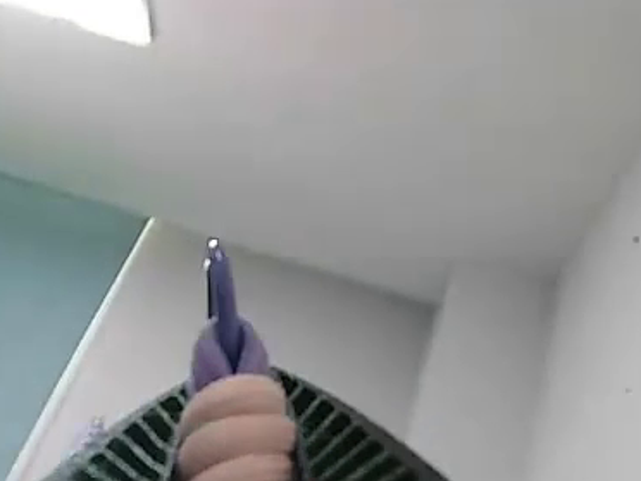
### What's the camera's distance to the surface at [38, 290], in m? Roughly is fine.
2.3

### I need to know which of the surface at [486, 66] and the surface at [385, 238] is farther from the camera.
surface at [385, 238]

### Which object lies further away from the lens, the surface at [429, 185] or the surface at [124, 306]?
surface at [124, 306]

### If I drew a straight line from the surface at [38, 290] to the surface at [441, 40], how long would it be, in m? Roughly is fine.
1.4

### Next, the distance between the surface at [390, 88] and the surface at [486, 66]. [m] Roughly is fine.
0.2

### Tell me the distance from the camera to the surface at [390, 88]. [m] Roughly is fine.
1.7

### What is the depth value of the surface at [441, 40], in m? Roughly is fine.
1.5

